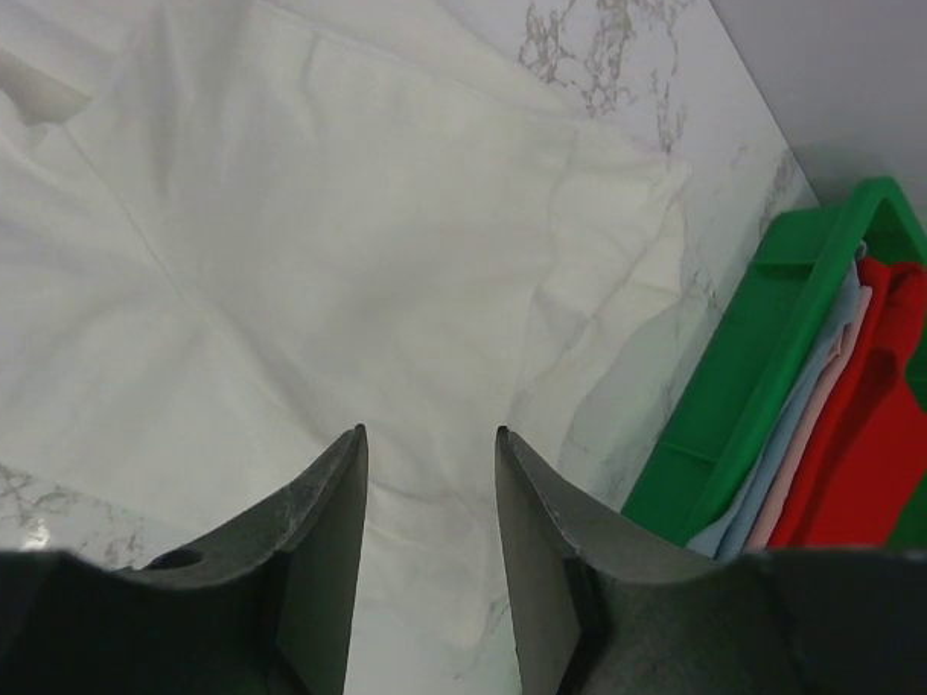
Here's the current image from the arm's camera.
> State which way the green tray located at <722, 420> must move sideways for it to be horizontally centred in the photo.
left
> The spot occupied by the green tray located at <722, 420> is where the red cloth located at <885, 458> needs to end up; what move in the camera's left/right, up/down and forward/back directions gets it there? Report lengths in m.
0.148 metres to the left, then 0.034 metres up, then 0.076 metres back
